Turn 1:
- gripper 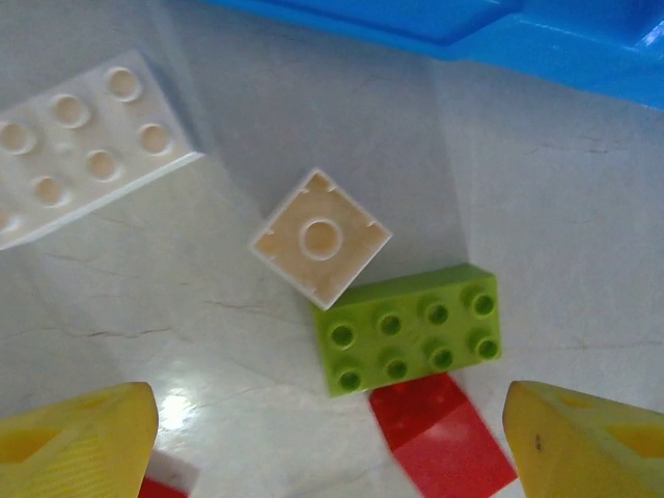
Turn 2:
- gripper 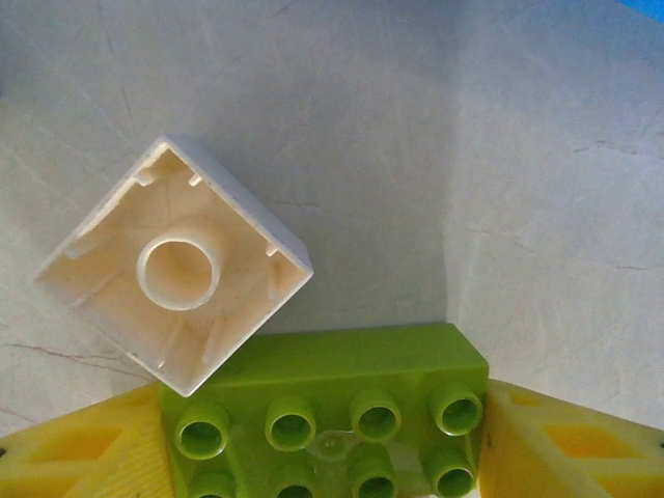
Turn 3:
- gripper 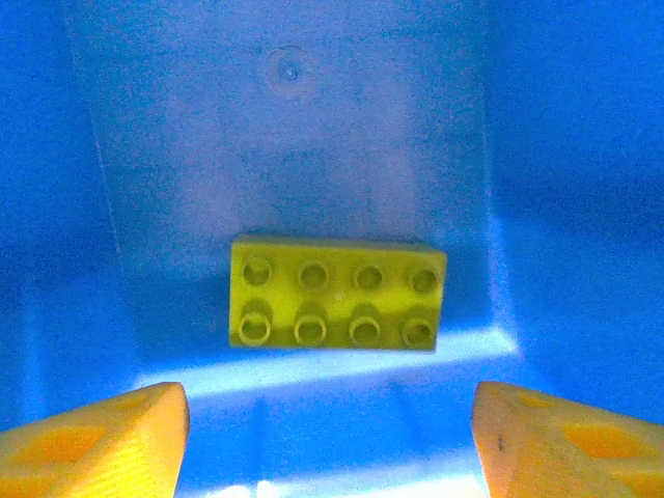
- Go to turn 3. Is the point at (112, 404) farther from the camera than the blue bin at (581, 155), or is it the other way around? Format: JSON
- {"value": "blue bin at (581, 155)"}
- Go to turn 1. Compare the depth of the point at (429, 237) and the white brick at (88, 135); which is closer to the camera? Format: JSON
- {"value": "white brick at (88, 135)"}
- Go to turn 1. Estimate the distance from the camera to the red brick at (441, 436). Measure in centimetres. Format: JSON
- {"value_cm": 13.1}
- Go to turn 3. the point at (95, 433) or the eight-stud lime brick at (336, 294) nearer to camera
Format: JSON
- {"value": "point at (95, 433)"}
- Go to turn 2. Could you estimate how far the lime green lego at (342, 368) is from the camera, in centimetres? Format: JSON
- {"value_cm": 8.0}
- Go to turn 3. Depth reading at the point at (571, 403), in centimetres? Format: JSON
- {"value_cm": 7.7}
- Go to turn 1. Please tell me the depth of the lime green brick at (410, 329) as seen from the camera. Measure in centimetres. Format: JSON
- {"value_cm": 13.6}
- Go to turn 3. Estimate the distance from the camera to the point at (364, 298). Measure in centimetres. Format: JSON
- {"value_cm": 12.1}
